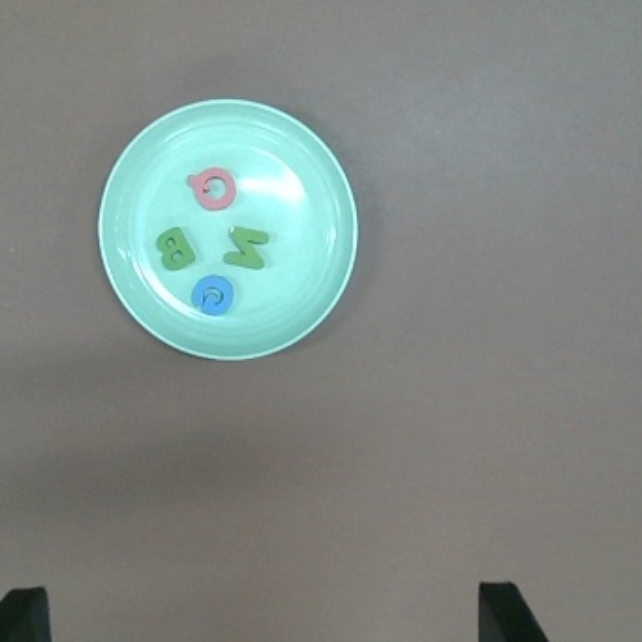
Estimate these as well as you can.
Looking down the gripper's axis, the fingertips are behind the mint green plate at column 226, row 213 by 16.8 inches.
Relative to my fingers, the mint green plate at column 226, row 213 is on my left.
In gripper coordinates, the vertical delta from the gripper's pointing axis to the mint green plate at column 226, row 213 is 4.2 inches up.
